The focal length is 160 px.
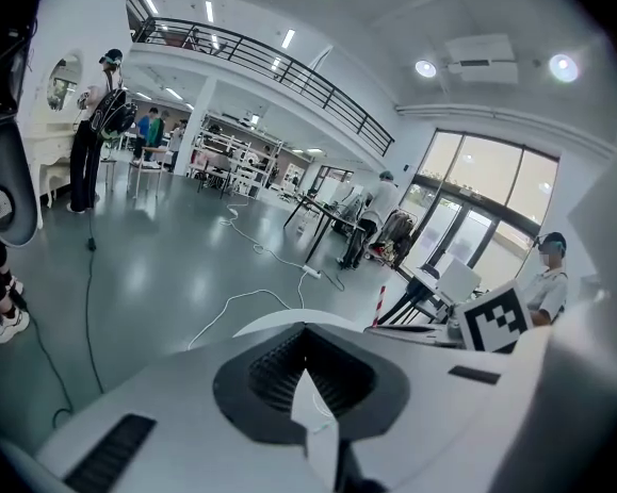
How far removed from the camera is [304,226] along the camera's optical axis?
136.33 inches

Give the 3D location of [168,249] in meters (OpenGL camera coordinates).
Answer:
(-1.275, -0.036, -1.192)

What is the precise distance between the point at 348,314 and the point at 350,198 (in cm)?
154.2

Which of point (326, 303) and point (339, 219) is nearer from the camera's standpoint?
point (326, 303)

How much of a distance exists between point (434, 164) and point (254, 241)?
5.042 metres

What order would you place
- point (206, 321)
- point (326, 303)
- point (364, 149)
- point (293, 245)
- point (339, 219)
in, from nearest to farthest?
point (206, 321) → point (326, 303) → point (339, 219) → point (293, 245) → point (364, 149)

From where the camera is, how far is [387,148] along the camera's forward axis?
4.502m

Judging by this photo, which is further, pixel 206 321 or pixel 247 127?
pixel 247 127

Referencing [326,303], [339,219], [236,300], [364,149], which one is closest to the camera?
[236,300]

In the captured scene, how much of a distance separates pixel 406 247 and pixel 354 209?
7.953 ft

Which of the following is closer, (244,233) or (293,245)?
(244,233)

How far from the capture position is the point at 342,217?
2.208 m

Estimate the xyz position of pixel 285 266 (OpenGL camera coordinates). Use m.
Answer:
(-0.280, -0.244, -1.904)

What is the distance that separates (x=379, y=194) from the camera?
218.7cm

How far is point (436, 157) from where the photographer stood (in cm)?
352.4

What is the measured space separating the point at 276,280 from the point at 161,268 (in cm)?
104.1

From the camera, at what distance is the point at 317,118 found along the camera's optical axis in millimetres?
3393

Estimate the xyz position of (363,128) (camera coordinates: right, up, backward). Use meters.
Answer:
(1.671, 3.513, -4.010)

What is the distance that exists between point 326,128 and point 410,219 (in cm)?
320.9

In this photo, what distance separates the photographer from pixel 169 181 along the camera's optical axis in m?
2.566

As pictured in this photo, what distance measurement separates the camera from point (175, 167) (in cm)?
290.7

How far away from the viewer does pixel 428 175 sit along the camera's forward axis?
12.104 feet

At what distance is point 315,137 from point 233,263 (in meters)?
4.697
